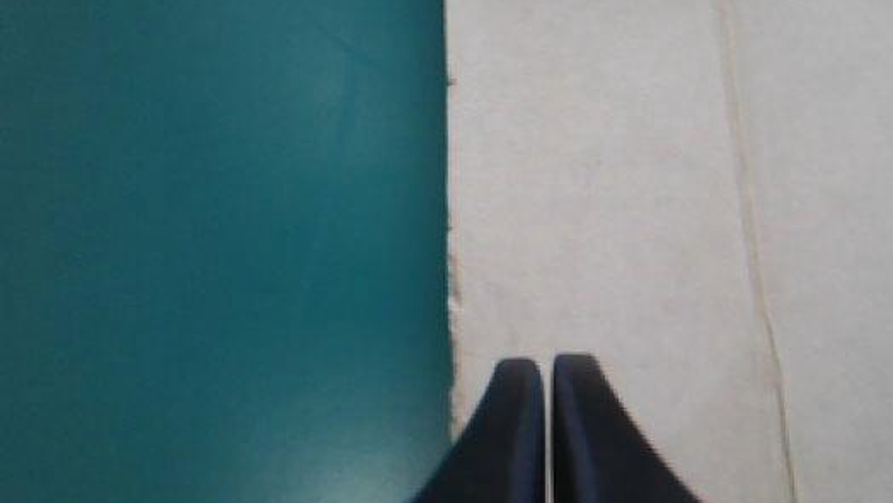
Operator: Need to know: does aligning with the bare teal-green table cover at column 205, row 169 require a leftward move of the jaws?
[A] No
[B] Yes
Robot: [B] Yes
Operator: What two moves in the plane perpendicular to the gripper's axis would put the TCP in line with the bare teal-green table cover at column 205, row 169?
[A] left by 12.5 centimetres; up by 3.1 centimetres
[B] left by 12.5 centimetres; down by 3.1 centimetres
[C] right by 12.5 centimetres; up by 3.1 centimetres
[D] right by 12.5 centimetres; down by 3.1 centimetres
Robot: [B] left by 12.5 centimetres; down by 3.1 centimetres
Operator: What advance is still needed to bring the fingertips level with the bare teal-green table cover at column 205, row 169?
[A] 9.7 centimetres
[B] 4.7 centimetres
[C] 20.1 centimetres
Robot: [C] 20.1 centimetres
